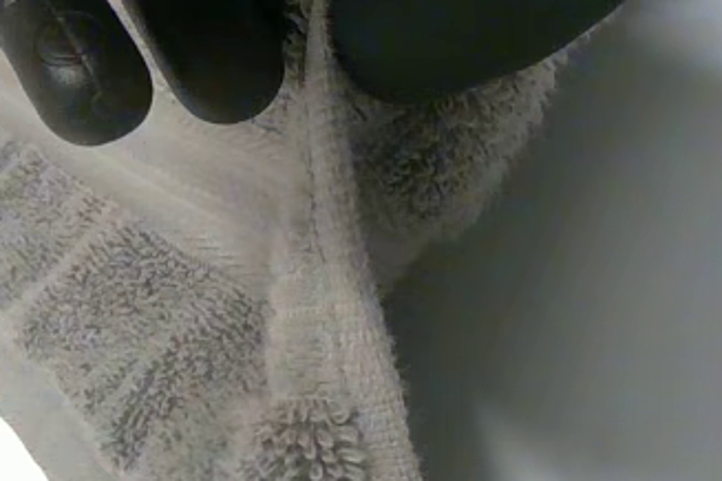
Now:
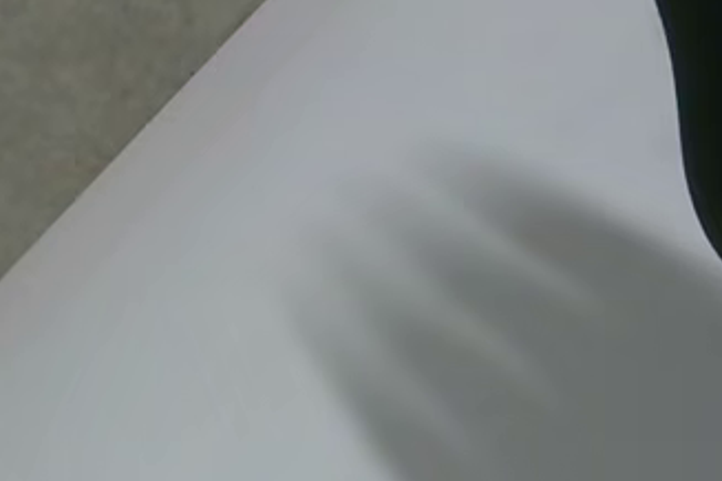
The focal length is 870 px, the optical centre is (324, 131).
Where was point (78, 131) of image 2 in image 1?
out of view
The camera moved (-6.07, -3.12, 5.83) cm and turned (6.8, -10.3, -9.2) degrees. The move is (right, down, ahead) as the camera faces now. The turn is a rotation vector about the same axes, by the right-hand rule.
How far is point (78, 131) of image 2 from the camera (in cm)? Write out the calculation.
Same point in image 1: out of view, so can't triangulate
Depth by eye ≈ 66.7 cm
